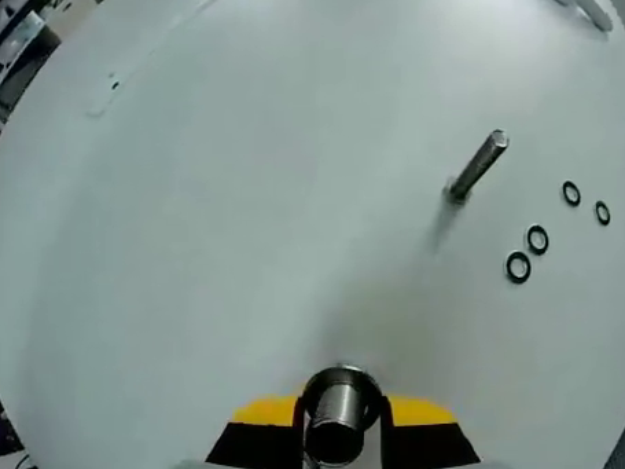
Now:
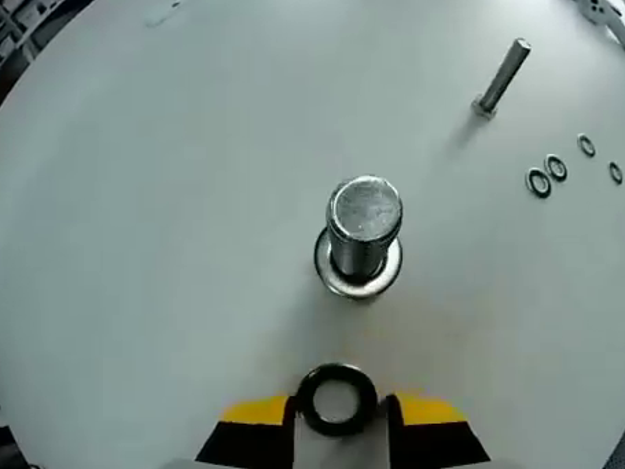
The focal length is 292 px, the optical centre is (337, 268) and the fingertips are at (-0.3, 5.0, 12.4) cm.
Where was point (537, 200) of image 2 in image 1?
[517, 285]
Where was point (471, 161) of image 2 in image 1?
[449, 256]
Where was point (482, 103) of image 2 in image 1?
[454, 190]
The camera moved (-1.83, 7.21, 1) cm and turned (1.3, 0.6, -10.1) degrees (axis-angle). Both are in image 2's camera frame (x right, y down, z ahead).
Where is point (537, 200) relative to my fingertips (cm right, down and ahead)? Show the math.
In image 1: (517, 285)
Lens distortion: too large to triangulate
Depth by eye ≈ 13.9 cm
Right of the camera ≈ 11.8 cm
Down from the camera ≈ -4.0 cm
From the fingertips = (right, down, depth) − fingertips = (11.8, -4.0, 13.9) − (-0.3, 5.0, 12.4) = (12.1, -9.0, 1.5) cm
Between the fingers? no
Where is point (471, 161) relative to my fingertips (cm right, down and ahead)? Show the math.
In image 1: (449, 256)
Lens distortion: too large to triangulate
Depth by eye ≈ 14.3 cm
Right of the camera ≈ 7.5 cm
Down from the camera ≈ -6.0 cm
From the fingertips = (right, down, depth) − fingertips = (7.5, -6.0, 14.3) − (-0.3, 5.0, 12.4) = (7.8, -11.0, 1.9) cm
Between the fingers? no
